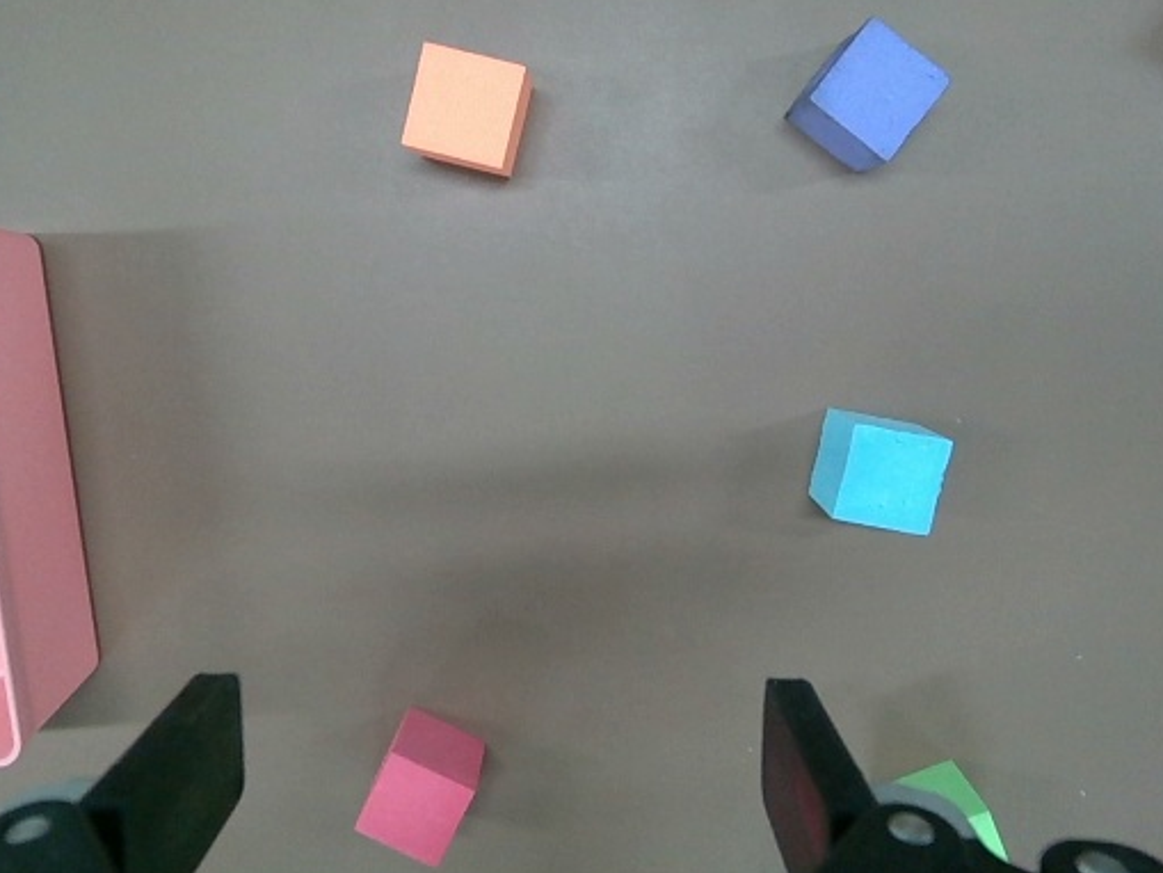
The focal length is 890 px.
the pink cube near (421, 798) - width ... 0.058 m
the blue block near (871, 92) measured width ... 0.062 m
